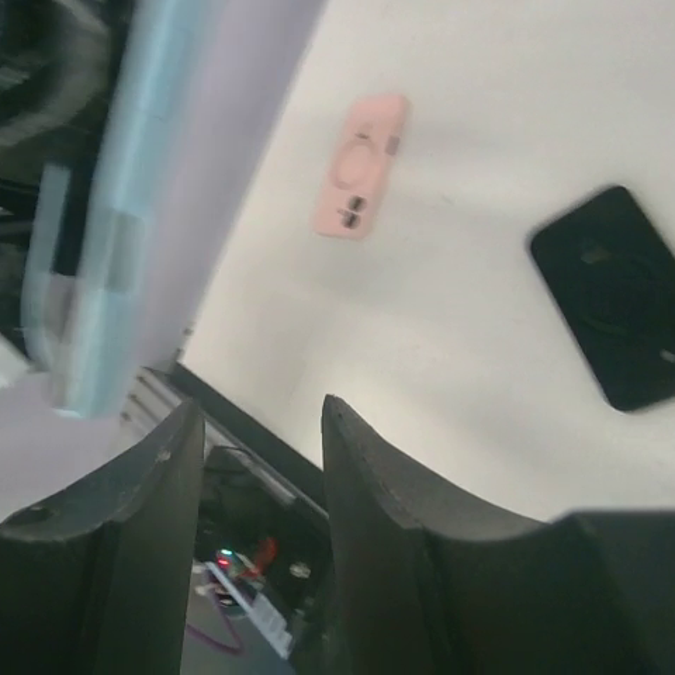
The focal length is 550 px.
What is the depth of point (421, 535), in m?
0.061
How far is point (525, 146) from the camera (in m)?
0.438
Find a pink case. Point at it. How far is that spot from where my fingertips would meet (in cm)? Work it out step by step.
Where the fingertips would meet: at (262, 409), depth ≈ 14.9 cm
Pink case: at (352, 196), depth ≈ 55.3 cm
Forward = object depth - fingertip depth = 55.3 - 14.9 = 40.4 cm
Right of the fingertips ≈ 8.7 cm
Down from the fingertips ≈ -16.7 cm
Distance = sqrt(forward^2 + right^2 + down^2) = sqrt(40.4^2 + 8.7^2 + (-16.7)^2) = 44.6 cm
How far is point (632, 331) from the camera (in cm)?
34.7
